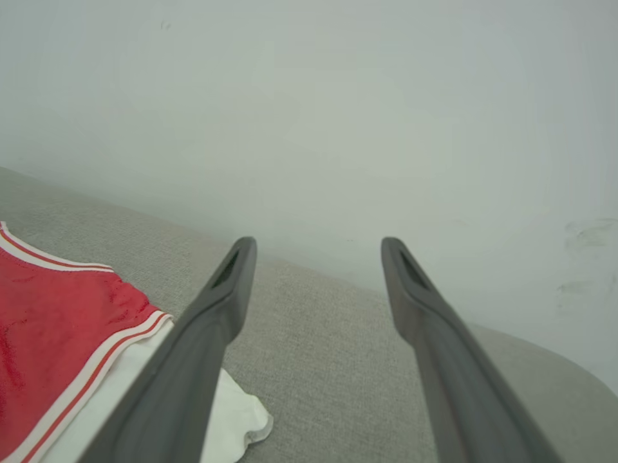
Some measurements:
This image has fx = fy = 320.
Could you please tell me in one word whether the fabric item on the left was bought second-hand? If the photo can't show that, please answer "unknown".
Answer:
Unknown
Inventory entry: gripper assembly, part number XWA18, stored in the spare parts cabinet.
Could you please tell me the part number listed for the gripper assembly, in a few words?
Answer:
Part number XWA18
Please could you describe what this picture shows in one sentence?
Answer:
Two dark gripper fingers reach over a grey surface with a red and white piece of clothing lying at the left, against a pale wall.
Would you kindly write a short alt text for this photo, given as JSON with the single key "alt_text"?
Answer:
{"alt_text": "Two dark gripper fingers in front of a grey surface, with a red and white garment at the left and a pale wall behind."}
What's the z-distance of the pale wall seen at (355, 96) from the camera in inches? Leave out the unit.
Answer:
18.5
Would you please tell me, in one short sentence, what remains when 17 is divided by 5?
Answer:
The remainder is 2.
